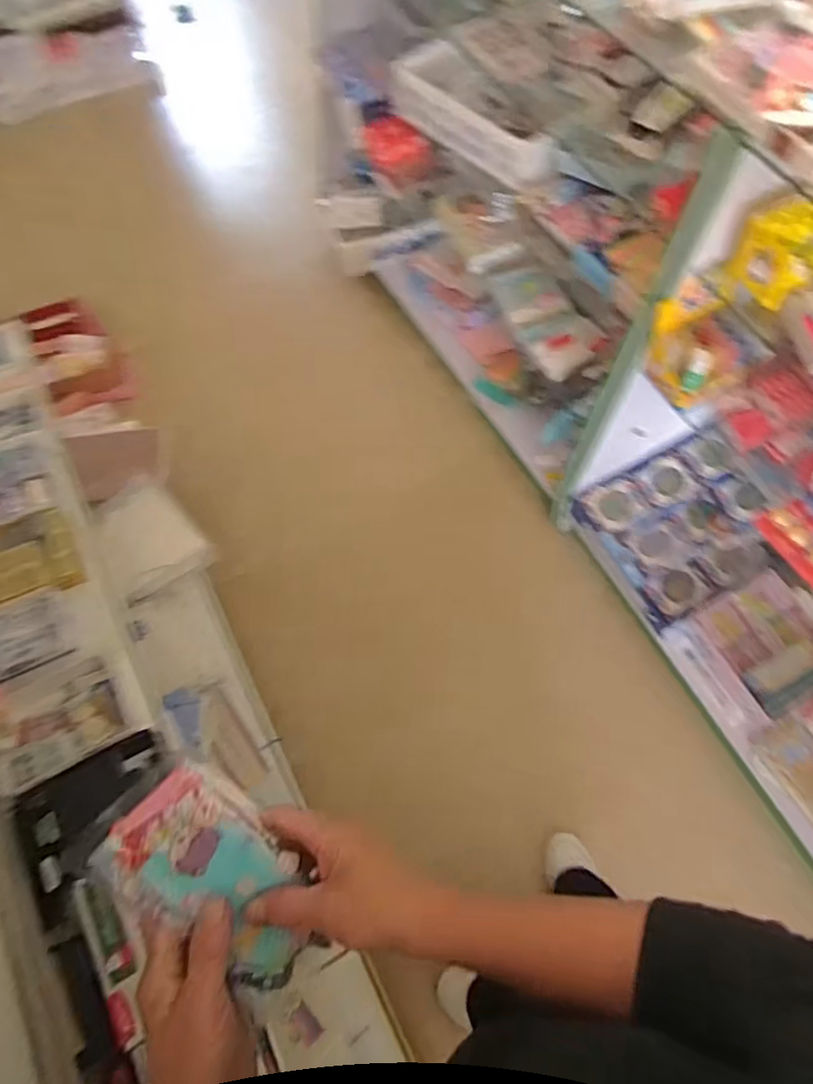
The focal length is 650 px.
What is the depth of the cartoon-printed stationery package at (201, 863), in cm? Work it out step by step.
Opposite edges: (131, 809), (289, 980)
Actual size: about 13.2 cm
Apparent size = sqrt((289 - 131)^2 + (980 - 809)^2) = 233 px
Distance from the camera = focal length * actual size / apparent size = 650 * 13.2 / 233 = 36.8 cm
